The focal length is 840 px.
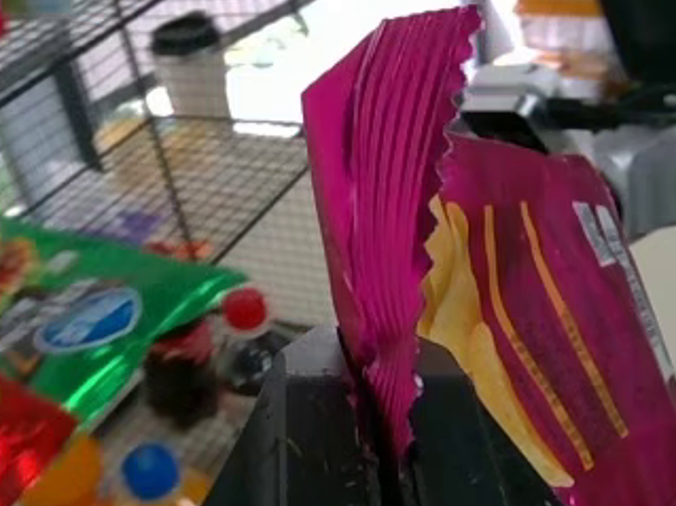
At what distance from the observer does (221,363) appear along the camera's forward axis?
52.9 centimetres

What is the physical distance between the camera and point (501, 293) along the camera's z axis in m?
0.149

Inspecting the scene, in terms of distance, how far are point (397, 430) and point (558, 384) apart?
3.14 inches

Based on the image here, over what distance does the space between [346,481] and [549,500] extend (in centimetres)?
1.7

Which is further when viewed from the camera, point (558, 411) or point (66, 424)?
point (66, 424)

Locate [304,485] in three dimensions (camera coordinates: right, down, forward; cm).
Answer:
(-0.3, 1.8, 6.5)

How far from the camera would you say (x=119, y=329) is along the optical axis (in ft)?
1.285

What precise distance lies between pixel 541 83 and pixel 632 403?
280 millimetres

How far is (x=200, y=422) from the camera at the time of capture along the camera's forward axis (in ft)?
2.039

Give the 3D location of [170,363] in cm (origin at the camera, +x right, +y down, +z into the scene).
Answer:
(-11.7, 7.8, 57.5)

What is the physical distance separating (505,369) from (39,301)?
1.153ft

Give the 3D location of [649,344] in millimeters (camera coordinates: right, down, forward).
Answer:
(63, 19, 174)

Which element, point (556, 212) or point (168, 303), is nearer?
point (556, 212)

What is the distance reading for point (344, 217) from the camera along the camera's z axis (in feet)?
0.269

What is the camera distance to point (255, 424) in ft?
0.243

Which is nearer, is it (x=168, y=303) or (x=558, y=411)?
(x=558, y=411)

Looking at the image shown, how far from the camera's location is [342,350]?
0.268ft

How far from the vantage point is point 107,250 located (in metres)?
0.468

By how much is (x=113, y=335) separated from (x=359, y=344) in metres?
0.331

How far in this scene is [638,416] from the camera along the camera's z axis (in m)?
0.152
